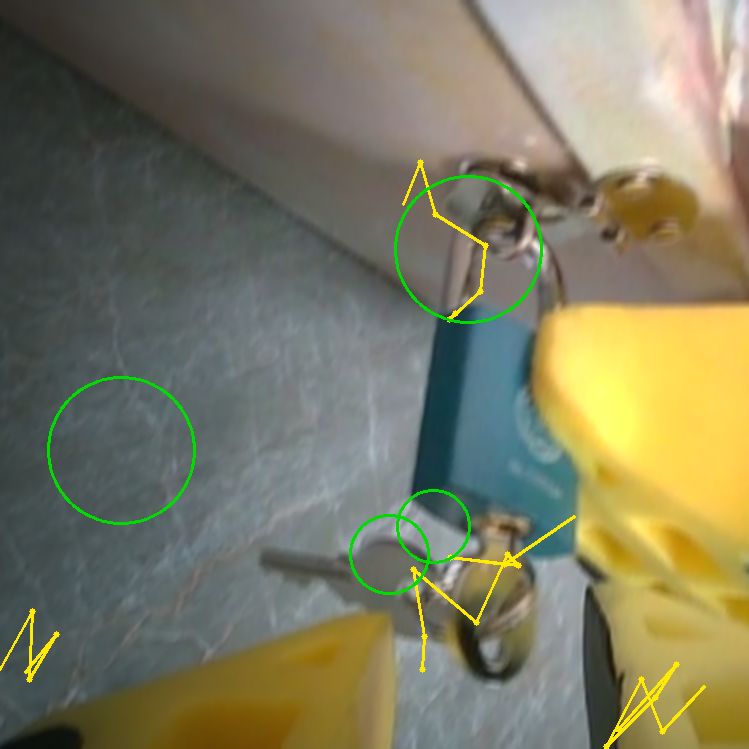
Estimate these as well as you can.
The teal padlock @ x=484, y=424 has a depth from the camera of 10 centimetres.
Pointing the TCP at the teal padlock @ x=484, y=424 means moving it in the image up.
